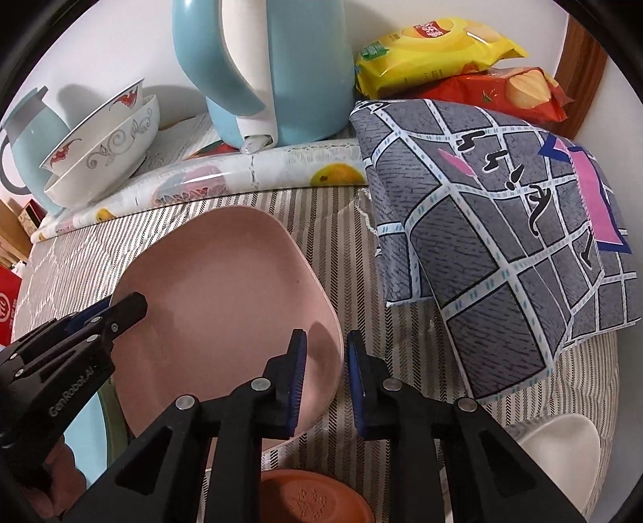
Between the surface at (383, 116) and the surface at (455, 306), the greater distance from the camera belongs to the surface at (383, 116).
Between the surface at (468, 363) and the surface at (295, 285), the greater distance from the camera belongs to the surface at (295, 285).
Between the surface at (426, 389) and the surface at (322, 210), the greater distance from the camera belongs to the surface at (322, 210).
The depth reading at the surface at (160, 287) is 149 mm.
